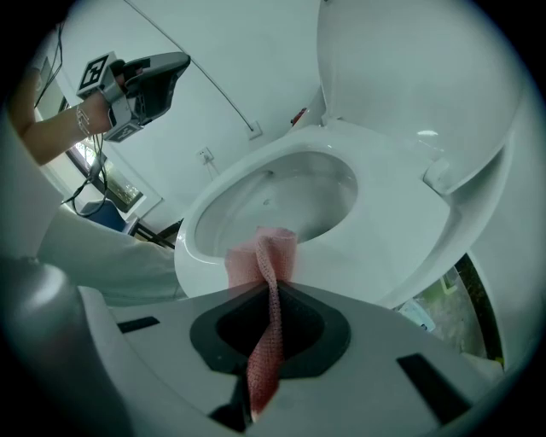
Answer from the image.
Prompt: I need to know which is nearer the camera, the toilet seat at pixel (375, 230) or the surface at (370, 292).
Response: The surface at (370, 292), I think.

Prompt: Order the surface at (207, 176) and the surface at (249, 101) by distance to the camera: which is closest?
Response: Should be the surface at (249, 101).

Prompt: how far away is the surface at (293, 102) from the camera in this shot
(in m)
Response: 0.599 m.

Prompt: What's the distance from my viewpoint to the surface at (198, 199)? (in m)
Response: It's about 0.285 m away.

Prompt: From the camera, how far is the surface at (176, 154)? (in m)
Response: About 0.660 m.

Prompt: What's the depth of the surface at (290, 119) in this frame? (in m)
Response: The surface at (290, 119) sits about 0.665 m away.

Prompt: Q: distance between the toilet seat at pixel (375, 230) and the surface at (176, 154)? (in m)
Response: Somewhere around 1.007 m.

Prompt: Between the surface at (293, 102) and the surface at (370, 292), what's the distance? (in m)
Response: The distance is about 0.901 m.

